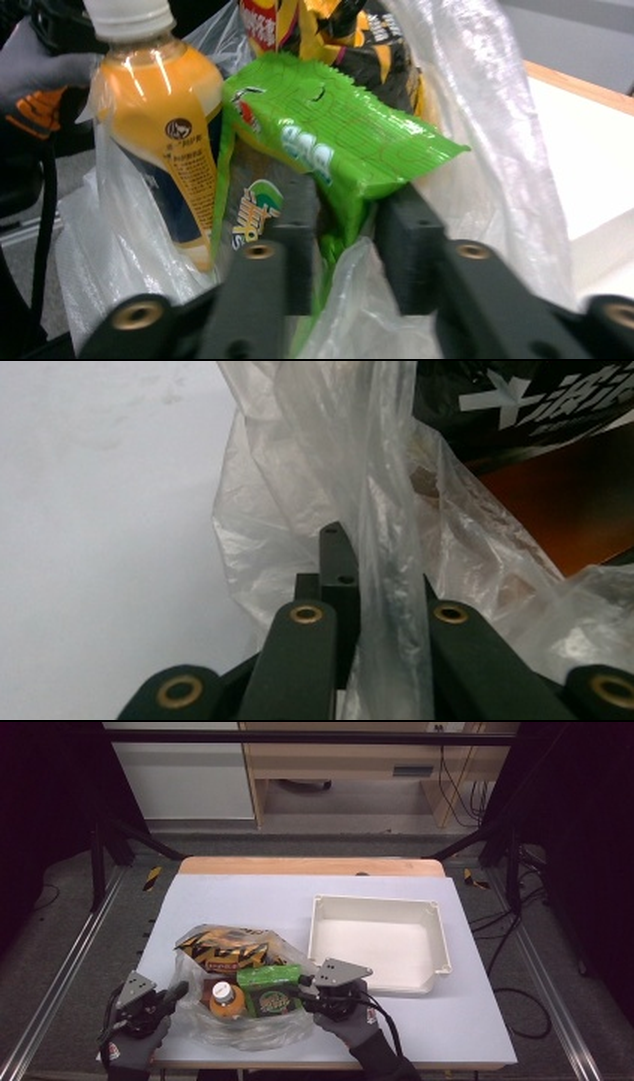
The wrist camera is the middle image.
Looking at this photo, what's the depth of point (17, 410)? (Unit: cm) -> roughly 23.6 centimeters
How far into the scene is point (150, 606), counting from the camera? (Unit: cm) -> roughly 16.0 centimeters
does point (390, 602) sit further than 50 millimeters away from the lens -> yes
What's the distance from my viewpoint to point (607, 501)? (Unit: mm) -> roughly 162 millimeters
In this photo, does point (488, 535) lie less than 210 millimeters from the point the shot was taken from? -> yes
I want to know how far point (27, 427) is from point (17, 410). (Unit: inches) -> roughly 0.9 inches
